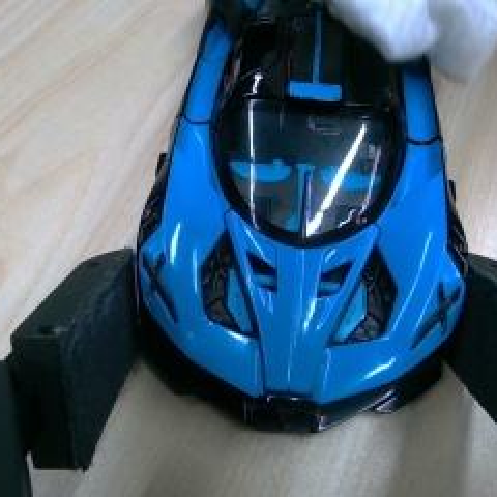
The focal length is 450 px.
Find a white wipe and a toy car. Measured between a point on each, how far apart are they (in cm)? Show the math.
White wipe: pixel (444, 30), depth ≈ 9.5 cm
Toy car: pixel (301, 249), depth ≈ 8.0 cm
Difference across the image ≈ 5.7 cm
Depth difference = 9.5 − 8.0 = 1.5 cm
Straight-line distance = √(difference across the image² + depth difference²) = √(5.7² + 1.5²) = 5.9 cm
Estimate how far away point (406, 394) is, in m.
0.091
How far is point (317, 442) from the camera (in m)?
0.094
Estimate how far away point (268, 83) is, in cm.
9.5
